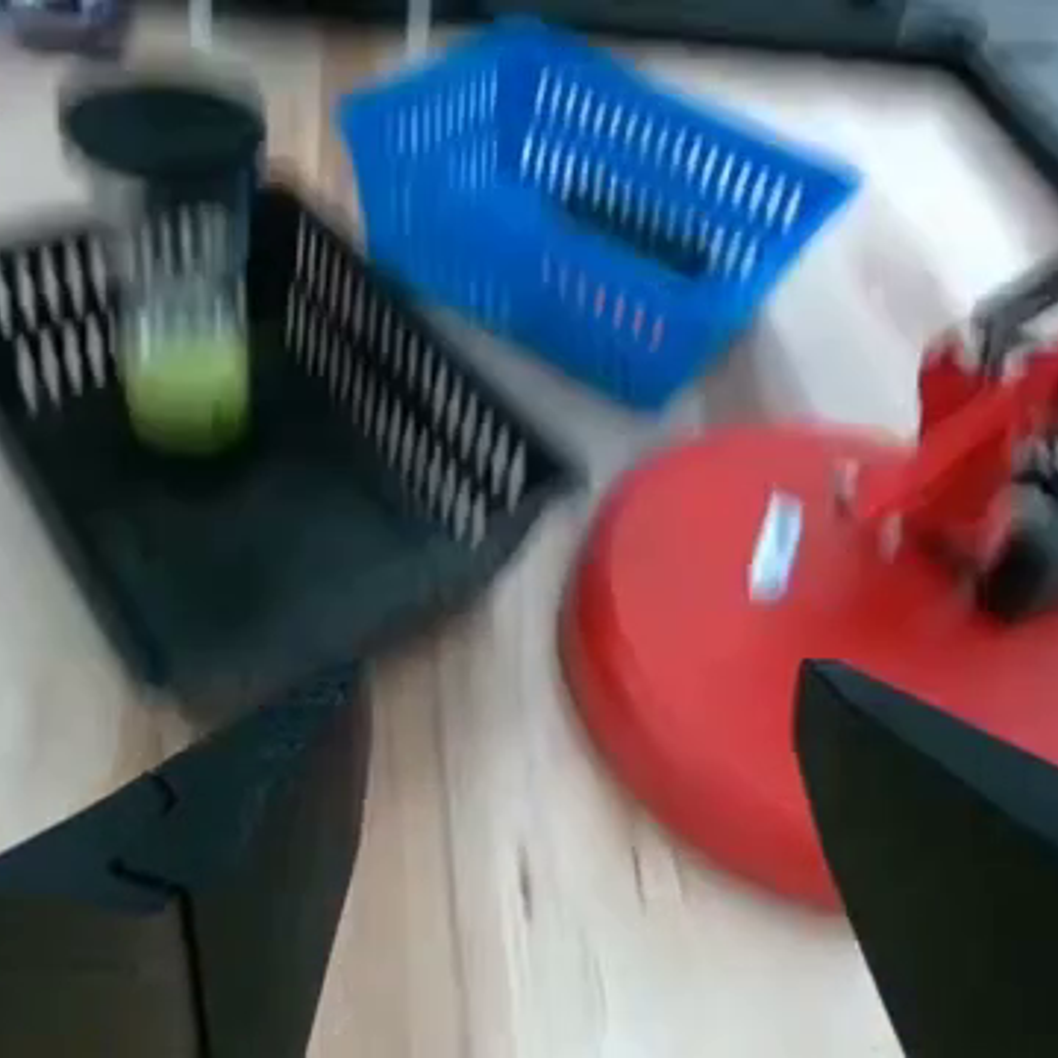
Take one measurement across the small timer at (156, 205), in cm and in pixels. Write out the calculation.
Real span ≈ 9.9 cm
Opposite edges: (144, 442), (164, 78)
Apparent span = √((164 - 144)² + (442 - 78)²) = 365 px
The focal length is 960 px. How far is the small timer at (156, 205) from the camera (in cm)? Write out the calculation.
Depth = focal length · real span / apparent span = 960 · 9.9 / 365 = 26.0 cm
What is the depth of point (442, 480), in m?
0.27
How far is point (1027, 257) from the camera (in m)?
0.43
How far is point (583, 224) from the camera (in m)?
0.39
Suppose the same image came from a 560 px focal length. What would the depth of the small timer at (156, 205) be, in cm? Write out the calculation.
Depth = focal length · real span / apparent span = 560 · 9.9 / 365 = 15.2 cm
